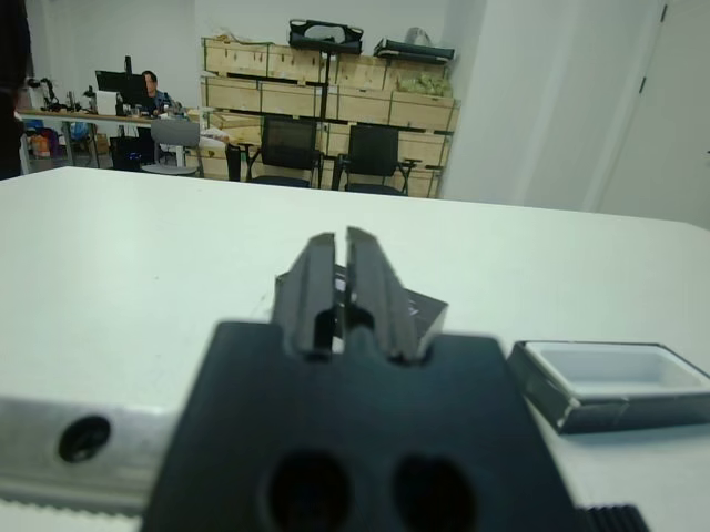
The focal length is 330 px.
Find a person. Give the pixel, then the depth in centimetres. Don't guess: give "missing" if it isn't shown. -> (151,82), 281 cm
What's the distance between the spot at pixel (179,195) and the spot at pixel (643,79)? Roughly is fine. Answer in a sentence. -> The distance is about 314 cm.
Is there a pale wall in view? True or false? -> true
Estimate depth: the spot at pixel (127,226). Roughly is fine. Tell me briefly. -> Roughly 37 cm.
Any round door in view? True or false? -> false
